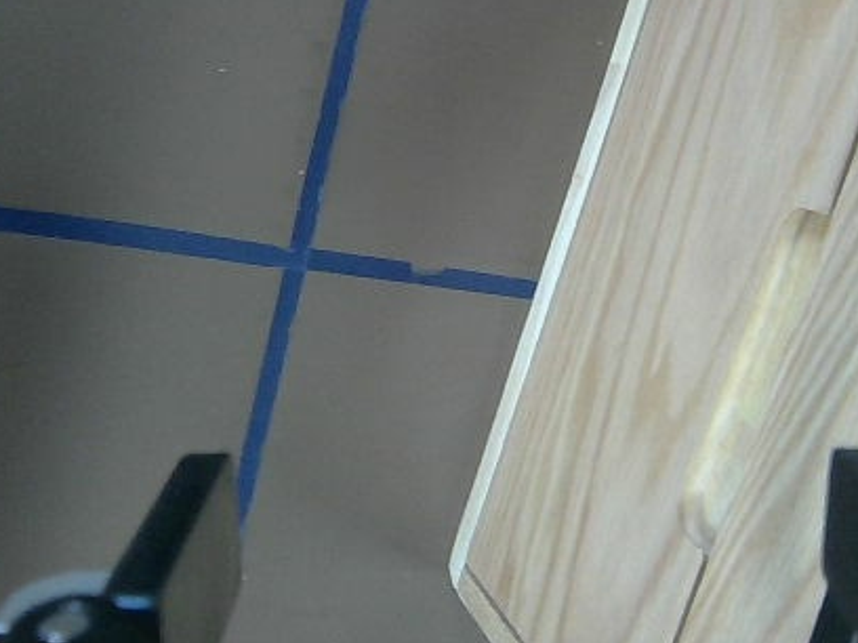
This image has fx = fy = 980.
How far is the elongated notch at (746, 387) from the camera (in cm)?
33.9
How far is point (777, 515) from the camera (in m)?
0.313
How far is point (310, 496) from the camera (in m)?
0.457
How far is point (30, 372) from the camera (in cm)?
39.6
